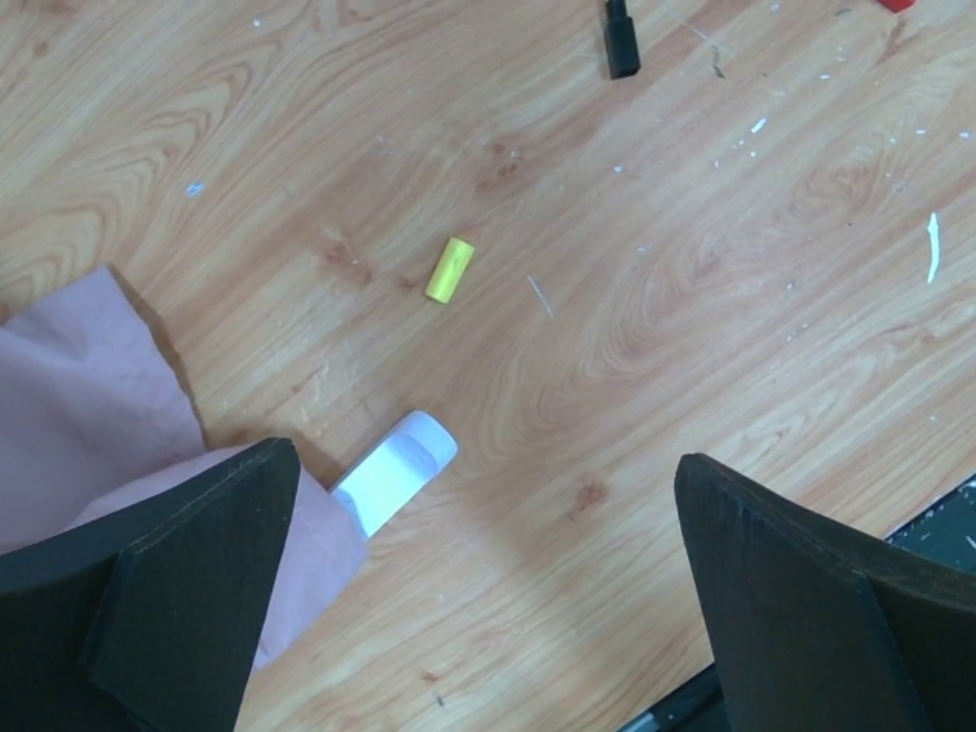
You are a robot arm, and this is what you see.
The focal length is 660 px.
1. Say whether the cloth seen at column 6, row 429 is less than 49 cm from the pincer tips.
Yep
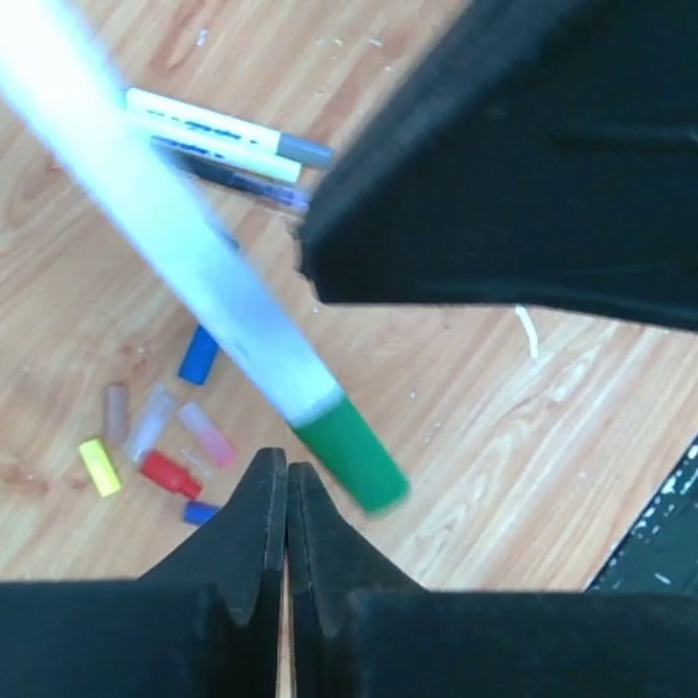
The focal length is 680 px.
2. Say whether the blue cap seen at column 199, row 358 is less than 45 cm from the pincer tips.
Yep
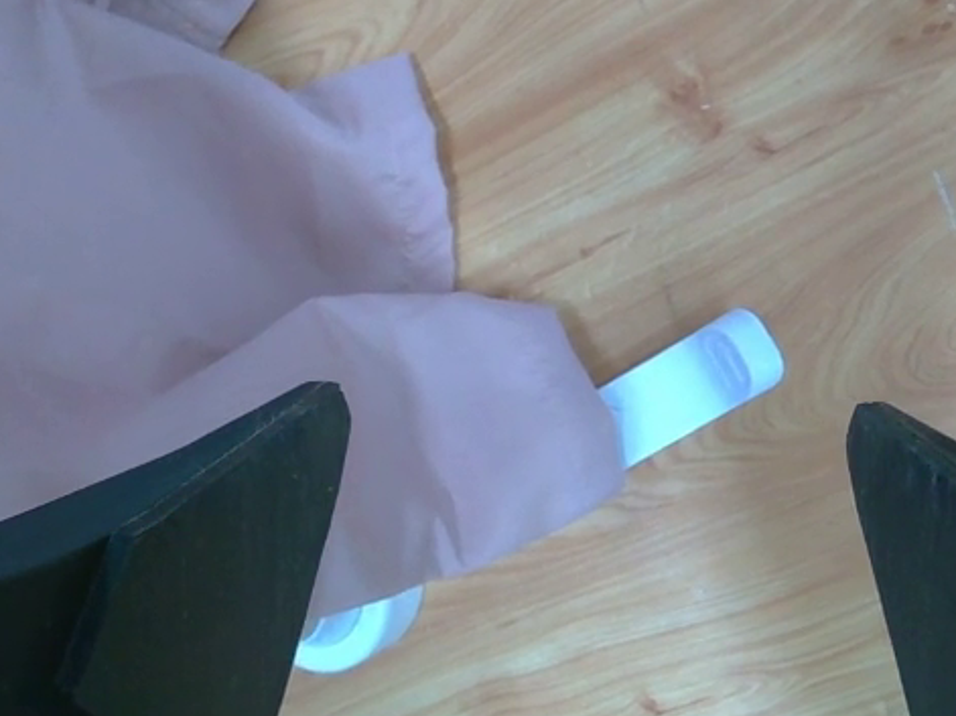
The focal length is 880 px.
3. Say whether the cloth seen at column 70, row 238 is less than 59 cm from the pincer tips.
Yep
